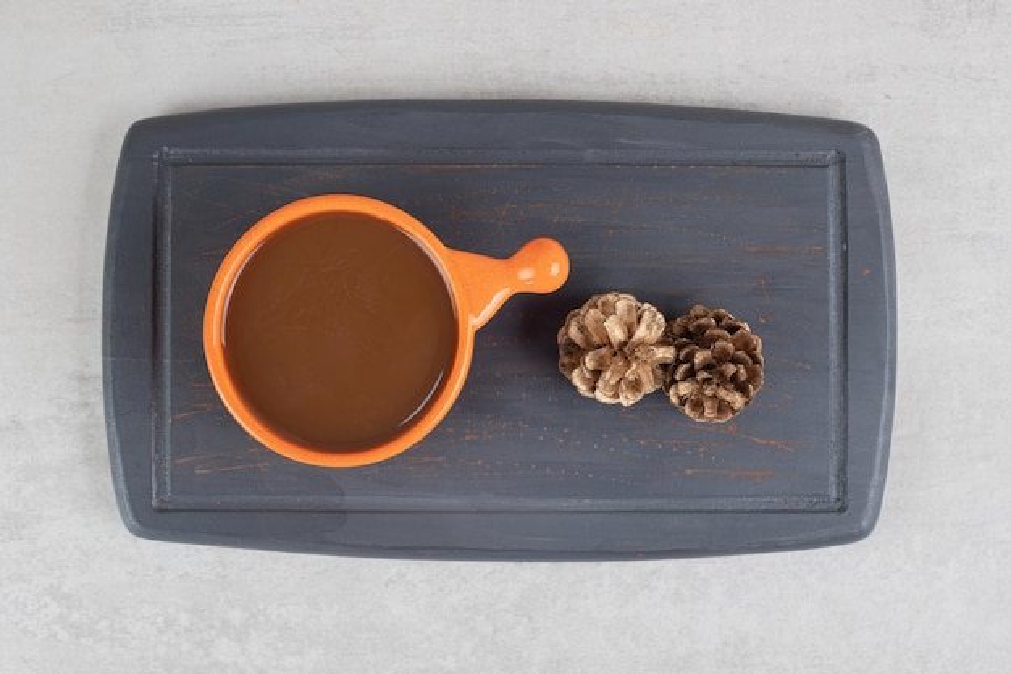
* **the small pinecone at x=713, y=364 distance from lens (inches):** 24
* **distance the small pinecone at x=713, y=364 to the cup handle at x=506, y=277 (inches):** 4
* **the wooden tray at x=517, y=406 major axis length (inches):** 14
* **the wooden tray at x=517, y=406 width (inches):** 8
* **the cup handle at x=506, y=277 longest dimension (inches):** 2
